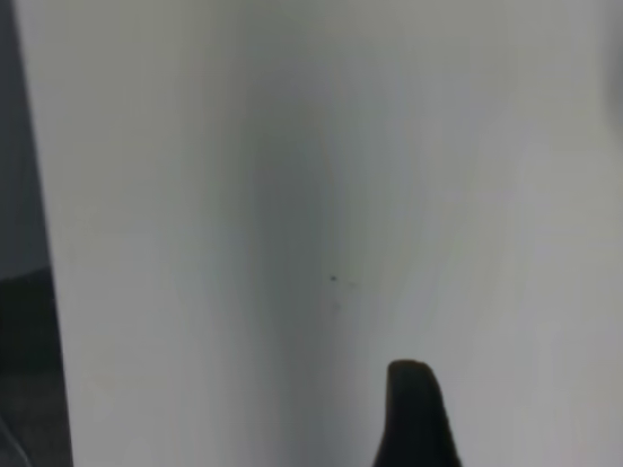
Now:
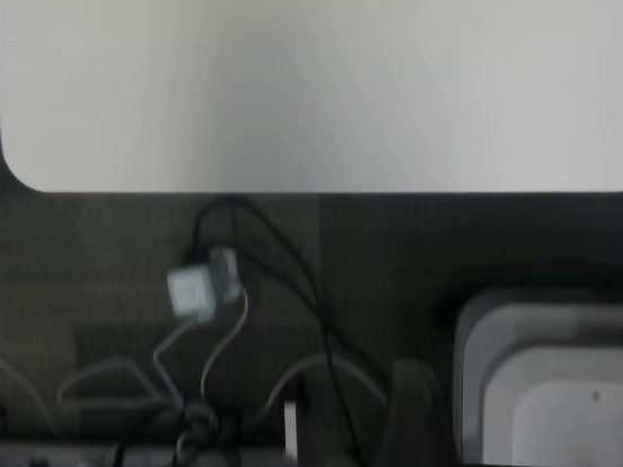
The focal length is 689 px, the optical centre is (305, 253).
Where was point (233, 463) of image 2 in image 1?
out of view
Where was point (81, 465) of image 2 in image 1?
out of view
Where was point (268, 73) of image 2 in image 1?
out of view
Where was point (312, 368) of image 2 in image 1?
out of view
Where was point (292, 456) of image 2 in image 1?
out of view
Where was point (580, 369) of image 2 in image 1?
out of view
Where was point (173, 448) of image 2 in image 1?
out of view
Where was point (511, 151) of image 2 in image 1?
out of view
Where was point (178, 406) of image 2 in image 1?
out of view
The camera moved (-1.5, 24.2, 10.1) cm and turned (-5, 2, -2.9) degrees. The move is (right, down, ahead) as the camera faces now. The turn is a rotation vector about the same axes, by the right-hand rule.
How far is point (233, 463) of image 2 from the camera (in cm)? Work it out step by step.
Match in image 1: out of view, so can't triangulate
Estimated depth ≈ 134.0 cm
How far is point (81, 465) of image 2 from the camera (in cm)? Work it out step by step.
Match in image 1: out of view, so can't triangulate
Estimated depth ≈ 137.8 cm
